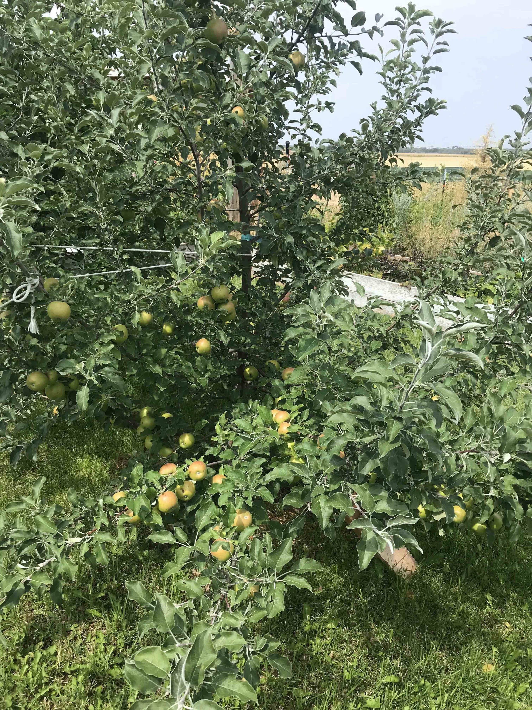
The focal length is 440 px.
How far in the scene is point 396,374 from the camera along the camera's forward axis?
3.76ft

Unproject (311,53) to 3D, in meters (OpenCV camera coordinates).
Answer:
(0.24, -1.58, 2.28)

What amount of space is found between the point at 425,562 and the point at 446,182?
31.8 ft

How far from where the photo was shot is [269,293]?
2.24 meters

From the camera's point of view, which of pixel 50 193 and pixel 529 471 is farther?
pixel 50 193

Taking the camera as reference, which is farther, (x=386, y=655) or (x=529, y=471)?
(x=386, y=655)

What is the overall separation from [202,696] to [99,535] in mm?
873

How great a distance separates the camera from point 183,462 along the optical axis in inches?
88.9

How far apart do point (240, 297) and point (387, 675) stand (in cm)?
186

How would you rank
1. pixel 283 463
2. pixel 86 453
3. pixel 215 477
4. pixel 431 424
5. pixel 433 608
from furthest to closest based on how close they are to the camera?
pixel 86 453, pixel 433 608, pixel 215 477, pixel 283 463, pixel 431 424

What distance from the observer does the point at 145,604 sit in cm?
108

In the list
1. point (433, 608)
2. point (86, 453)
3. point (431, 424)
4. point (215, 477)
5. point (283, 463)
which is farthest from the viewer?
point (86, 453)

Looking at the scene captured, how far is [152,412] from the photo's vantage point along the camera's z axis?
2.20 metres

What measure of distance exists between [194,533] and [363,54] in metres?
2.42

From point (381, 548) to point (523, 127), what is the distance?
7.31 feet

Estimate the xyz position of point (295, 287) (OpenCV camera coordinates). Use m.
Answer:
(0.15, -0.33, 2.14)

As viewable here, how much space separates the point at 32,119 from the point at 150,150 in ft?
1.69

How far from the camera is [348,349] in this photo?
1.92 m

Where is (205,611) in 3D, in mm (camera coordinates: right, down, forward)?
(-225, 944, 1604)

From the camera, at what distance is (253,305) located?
2.17 meters

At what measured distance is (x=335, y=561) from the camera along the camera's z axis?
240 centimetres

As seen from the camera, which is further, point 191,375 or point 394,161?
point 394,161

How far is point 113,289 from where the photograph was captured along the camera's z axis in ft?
6.02
